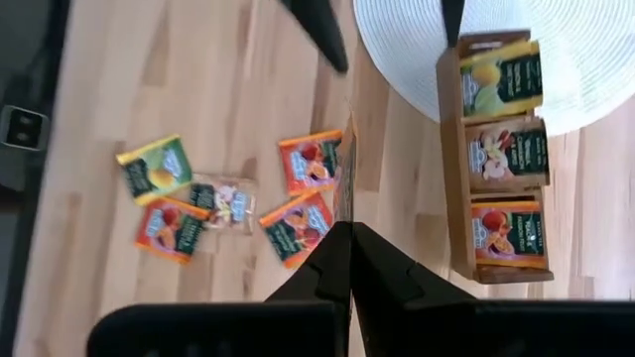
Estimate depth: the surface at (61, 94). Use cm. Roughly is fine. 39
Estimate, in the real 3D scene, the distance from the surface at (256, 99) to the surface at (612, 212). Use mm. 426
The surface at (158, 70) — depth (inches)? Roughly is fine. 15
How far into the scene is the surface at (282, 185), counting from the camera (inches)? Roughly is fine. 15
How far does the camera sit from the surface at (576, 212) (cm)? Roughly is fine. 36
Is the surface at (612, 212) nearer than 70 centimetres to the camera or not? Yep.
